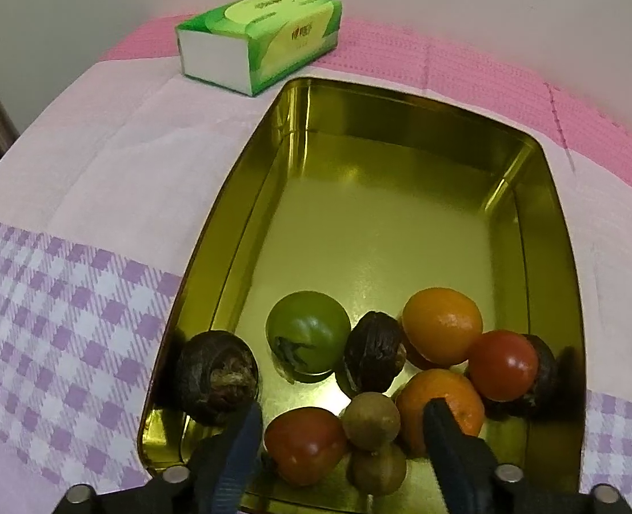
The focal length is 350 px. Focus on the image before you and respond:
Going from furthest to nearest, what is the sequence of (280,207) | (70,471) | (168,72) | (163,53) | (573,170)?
(163,53)
(168,72)
(573,170)
(280,207)
(70,471)

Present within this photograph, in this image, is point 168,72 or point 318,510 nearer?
point 318,510

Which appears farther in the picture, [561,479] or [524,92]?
[524,92]

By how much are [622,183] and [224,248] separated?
0.390 m

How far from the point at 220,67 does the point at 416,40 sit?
245 mm

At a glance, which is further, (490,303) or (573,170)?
(573,170)

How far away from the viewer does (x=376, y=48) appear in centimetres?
34.8

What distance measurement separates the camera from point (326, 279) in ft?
0.625

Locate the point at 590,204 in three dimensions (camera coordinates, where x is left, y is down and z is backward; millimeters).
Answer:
(-239, -58, -242)

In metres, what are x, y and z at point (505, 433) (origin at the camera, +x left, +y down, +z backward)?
(-0.098, 0.088, -0.146)

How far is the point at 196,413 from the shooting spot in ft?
0.411

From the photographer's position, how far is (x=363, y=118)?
0.235 meters

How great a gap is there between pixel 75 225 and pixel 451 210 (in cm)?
25.7

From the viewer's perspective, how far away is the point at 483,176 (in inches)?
9.43

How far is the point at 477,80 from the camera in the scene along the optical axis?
0.327m

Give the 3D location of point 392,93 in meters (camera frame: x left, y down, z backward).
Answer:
(-0.048, -0.110, -0.213)

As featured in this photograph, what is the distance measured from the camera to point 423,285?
7.51 inches

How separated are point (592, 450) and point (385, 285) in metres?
0.165

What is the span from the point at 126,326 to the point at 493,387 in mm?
186

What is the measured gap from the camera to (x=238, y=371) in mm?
133

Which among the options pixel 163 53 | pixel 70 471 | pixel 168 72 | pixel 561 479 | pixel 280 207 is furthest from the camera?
pixel 163 53

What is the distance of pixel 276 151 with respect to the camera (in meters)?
0.225

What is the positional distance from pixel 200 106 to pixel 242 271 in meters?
0.174
